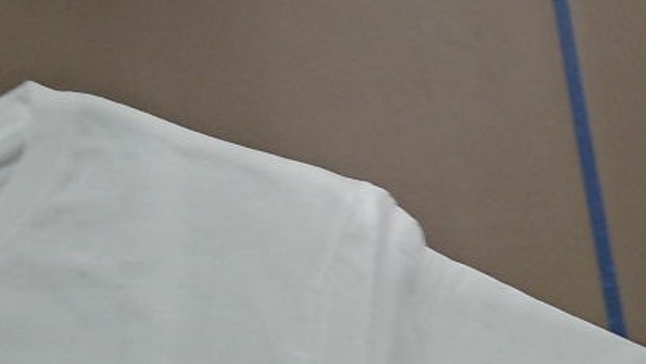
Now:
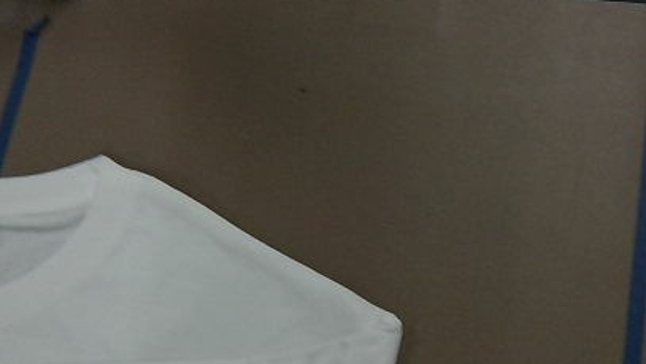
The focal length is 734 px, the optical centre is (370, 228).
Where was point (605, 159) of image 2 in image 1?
[518, 4]
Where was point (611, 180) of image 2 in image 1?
[528, 21]
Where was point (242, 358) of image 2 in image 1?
[227, 250]
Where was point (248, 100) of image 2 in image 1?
[169, 4]
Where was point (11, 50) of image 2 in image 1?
out of view
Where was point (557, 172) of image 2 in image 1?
[480, 22]
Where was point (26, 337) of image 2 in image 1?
out of view
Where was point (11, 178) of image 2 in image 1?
out of view
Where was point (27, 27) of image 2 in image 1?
out of view
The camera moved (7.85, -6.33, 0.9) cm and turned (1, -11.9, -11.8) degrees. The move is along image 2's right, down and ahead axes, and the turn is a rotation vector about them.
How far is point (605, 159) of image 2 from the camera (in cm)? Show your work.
In image 1: (518, 4)
Lens distortion: small
Corrected for the turn = (518, 4) rotated by (-1, 11.9, 11.8) degrees = (730, 56)
Parallax in x = 730 − 605 = 125 px
Pixels from centre = 730 − 370 = 360 px
Depth = (focal length × move right − pixels from centre × move ahead) ÷ parallax = (734 × 7.85 − 360 × 0.9) ÷ 125 = (5761.9 − 324) ÷ 125 = 5437.9 ÷ 125 = 43.5 cm
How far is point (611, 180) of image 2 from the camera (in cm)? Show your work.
In image 1: (528, 21)
Lens distortion: small
Corrected for the turn = (528, 21) rotated by (-1, 11.9, 11.8) degrees = (737, 75)
Parallax in x = 737 − 611 = 126 px
Pixels from centre = 737 − 370 = 367 px
Depth = (focal length × move right − pixels from centre × move ahead) ÷ parallax = (734 × 7.85 − 367 × 0.9) ÷ 126 = (5761.9 − 330.3) ÷ 126 = 5431.6 ÷ 126 = 43.1 cm
